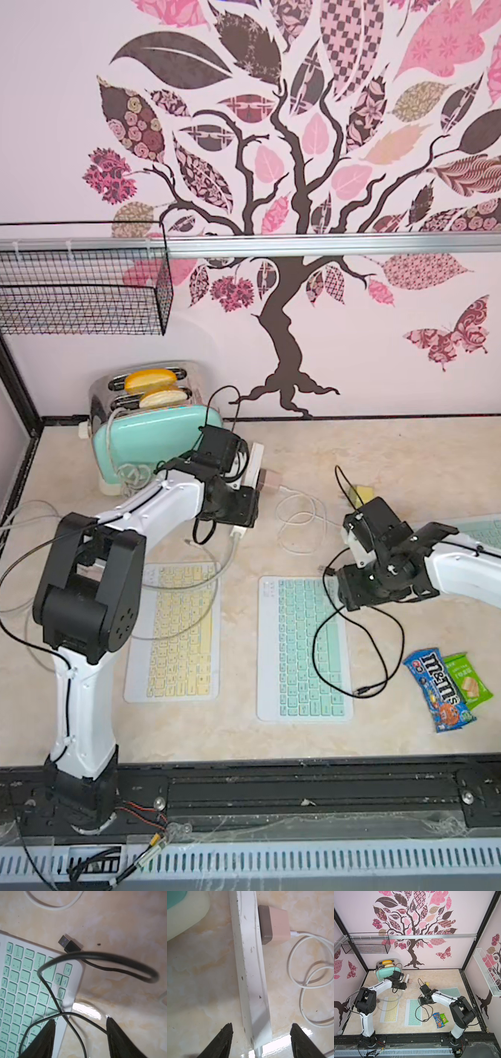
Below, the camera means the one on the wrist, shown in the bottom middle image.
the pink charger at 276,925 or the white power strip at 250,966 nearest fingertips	The white power strip.
